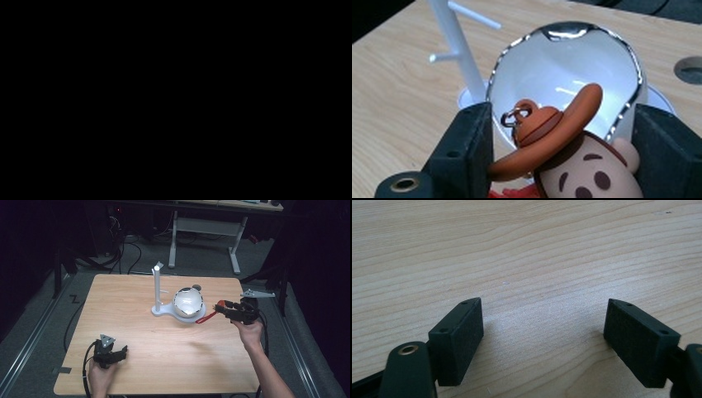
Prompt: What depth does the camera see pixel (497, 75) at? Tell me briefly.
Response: Somewhere near 0.298 m.

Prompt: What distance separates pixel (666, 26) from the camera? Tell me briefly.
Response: About 0.435 m from the camera.

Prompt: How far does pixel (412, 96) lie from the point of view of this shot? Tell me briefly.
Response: Somewhere near 0.455 m.

